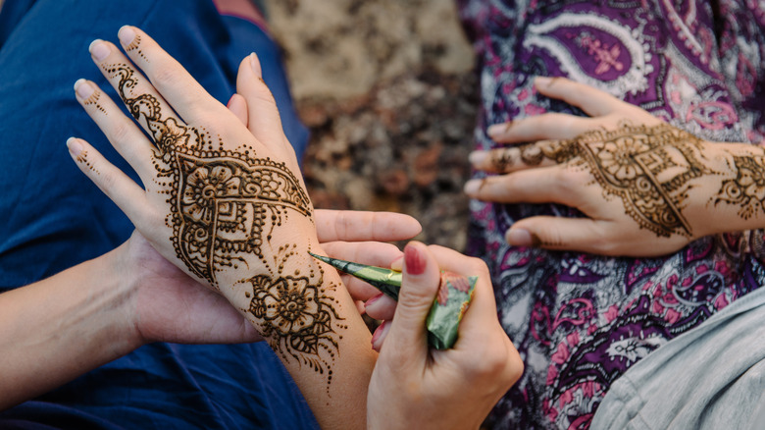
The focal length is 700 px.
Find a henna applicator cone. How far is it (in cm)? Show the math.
Position in the image: (440, 305)
Edges: (309, 252), (464, 313)
Apparent span = √((464 − 309)² + (313 − 252)²) = 167 px
Actual span ≈ 9.3 cm
Distance from the camera = focal length × actual span ÷ apparent span = 700 × 9.3 ÷ 167 = 39.0 cm
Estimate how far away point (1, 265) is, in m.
0.513
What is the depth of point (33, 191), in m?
0.519
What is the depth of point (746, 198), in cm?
51.8
